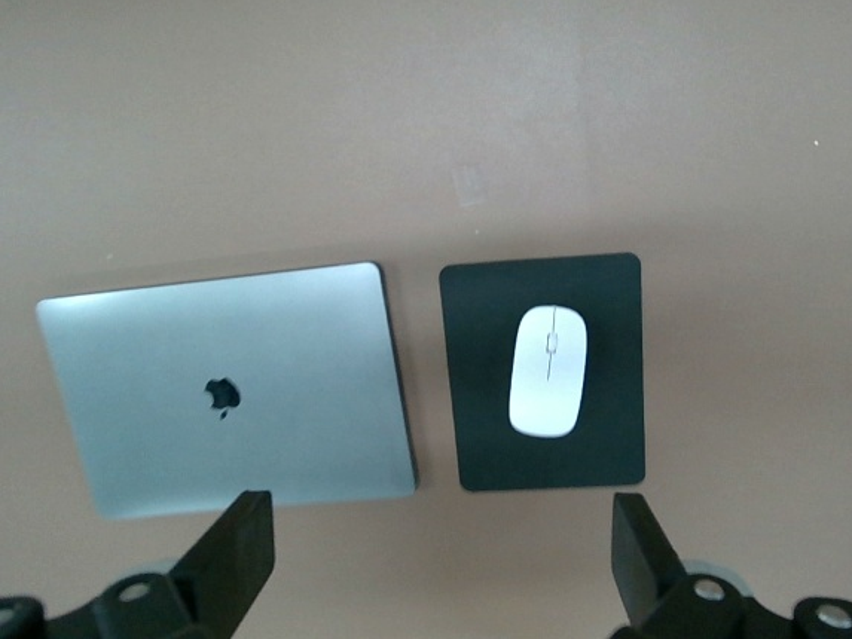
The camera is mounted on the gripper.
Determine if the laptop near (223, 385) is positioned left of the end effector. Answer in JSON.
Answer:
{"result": true}
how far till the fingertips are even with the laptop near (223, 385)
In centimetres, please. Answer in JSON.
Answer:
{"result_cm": 32.5}
